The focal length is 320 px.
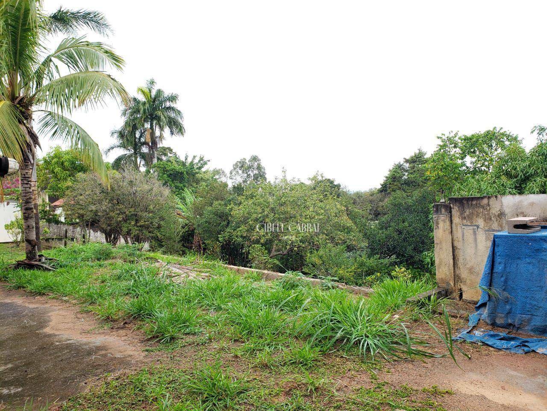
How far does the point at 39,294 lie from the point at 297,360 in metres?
5.25

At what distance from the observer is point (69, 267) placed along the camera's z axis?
23.4ft

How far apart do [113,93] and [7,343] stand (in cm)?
554

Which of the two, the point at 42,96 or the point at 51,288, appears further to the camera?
the point at 42,96

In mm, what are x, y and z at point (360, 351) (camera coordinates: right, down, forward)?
(754, 1262, 2732)

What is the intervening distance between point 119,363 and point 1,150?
487cm

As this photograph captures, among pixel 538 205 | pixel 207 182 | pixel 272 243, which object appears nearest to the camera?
pixel 538 205

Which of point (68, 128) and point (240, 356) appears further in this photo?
point (68, 128)

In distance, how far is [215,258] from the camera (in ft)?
39.8

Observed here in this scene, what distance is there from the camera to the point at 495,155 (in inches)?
317

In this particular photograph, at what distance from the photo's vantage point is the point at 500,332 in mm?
3338

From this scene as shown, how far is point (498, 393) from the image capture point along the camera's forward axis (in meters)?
2.19

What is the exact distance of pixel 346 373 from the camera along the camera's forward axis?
8.14 feet

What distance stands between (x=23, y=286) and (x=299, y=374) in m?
6.12

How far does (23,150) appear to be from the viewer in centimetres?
680

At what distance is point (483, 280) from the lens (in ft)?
11.2

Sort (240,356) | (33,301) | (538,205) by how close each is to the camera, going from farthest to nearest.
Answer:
(33,301)
(538,205)
(240,356)

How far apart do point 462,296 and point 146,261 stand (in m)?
6.43

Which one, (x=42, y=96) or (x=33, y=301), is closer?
(x=33, y=301)

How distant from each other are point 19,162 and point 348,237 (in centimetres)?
888

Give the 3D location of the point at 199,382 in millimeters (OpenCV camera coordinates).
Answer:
(-553, 1326, 2365)

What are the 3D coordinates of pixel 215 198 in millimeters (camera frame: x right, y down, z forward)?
(-2428, -294, 13117)

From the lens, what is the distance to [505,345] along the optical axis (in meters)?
2.95
